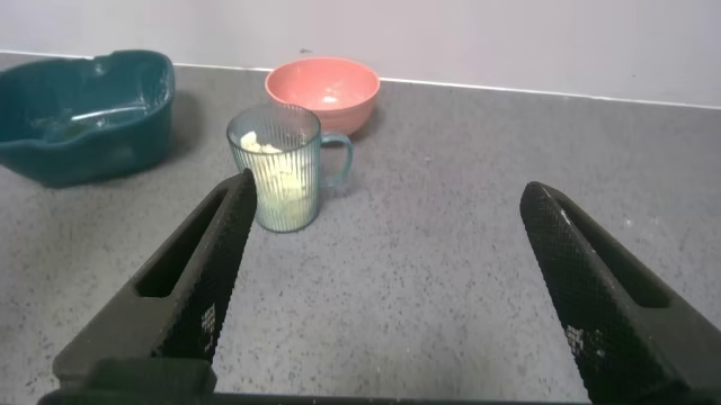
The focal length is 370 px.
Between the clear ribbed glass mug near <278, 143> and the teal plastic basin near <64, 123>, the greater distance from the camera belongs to the teal plastic basin.
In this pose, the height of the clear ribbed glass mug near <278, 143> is 11.0 cm.
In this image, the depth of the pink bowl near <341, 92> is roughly 53.5 cm.
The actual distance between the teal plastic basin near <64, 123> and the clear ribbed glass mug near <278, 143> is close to 33.5 cm.
